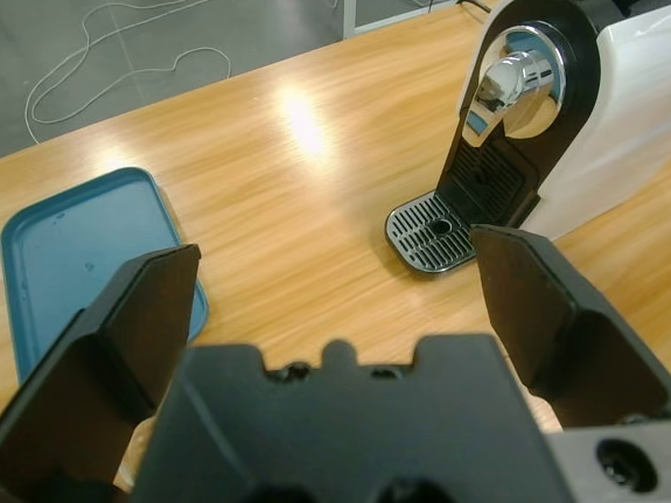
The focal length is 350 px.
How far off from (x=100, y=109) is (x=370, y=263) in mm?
1785

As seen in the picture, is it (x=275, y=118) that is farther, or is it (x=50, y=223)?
(x=275, y=118)

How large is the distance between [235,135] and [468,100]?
29.0 cm

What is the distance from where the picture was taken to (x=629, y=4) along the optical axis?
18.6 centimetres

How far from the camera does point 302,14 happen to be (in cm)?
193.1

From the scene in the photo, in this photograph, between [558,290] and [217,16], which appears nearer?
[558,290]

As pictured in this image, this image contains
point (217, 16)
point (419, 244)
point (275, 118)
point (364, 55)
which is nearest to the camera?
point (419, 244)

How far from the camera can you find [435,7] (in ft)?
6.26

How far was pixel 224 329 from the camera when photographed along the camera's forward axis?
12.56 inches

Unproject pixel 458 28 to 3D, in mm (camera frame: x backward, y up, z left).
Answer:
(-554, 342, -188)

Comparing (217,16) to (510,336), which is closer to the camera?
(510,336)

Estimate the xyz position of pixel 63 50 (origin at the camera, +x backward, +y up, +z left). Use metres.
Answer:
(-1.838, 1.063, 1.440)

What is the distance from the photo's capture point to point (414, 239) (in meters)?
0.34

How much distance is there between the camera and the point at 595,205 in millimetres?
336

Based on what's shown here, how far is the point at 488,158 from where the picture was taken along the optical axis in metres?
0.28

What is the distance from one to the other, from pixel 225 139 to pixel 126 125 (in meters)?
0.14

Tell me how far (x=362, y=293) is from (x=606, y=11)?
0.25 m

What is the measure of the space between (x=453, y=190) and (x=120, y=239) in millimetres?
347

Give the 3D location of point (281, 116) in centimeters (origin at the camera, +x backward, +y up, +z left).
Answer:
(-46.4, 17.7, 7.0)

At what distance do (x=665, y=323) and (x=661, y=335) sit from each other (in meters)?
0.01

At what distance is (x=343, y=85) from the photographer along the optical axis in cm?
49.1

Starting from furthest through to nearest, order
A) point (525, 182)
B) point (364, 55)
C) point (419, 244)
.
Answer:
1. point (364, 55)
2. point (419, 244)
3. point (525, 182)

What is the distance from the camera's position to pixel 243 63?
172.6 centimetres
